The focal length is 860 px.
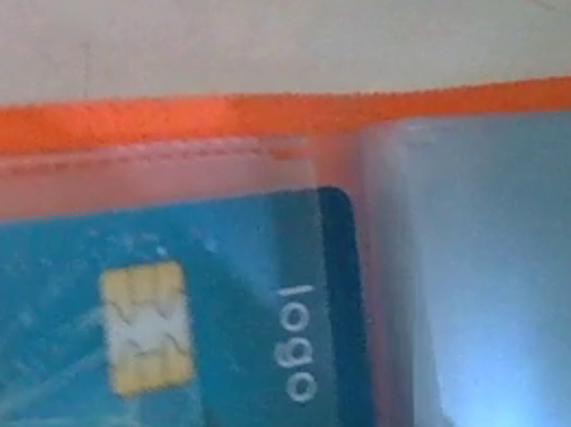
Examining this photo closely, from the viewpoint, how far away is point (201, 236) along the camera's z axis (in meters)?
0.087

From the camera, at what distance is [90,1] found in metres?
0.097

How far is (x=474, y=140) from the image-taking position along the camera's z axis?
3.99 inches

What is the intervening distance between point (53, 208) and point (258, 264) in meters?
0.022

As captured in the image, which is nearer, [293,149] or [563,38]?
[293,149]

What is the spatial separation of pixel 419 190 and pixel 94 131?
0.119 ft

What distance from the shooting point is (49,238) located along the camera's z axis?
0.267ft

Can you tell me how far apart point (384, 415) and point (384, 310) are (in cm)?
1.1

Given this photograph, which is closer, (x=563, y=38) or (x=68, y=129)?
(x=68, y=129)

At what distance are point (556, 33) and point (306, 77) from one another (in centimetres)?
3.4

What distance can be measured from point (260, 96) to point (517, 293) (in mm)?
37

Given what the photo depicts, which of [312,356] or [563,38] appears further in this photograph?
[563,38]

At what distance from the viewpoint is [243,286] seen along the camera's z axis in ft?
0.288

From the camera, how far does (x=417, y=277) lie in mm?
98

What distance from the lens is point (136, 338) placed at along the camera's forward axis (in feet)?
0.276

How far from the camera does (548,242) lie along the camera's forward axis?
105mm

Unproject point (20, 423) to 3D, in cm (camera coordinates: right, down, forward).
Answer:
(-2.5, 2.0, 7.8)

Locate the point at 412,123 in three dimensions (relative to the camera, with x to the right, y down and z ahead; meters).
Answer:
(0.014, -0.010, 0.102)

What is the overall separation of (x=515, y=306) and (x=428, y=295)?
11mm

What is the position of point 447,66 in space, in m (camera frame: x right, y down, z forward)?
(0.019, -0.018, 0.112)

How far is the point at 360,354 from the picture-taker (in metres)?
0.095
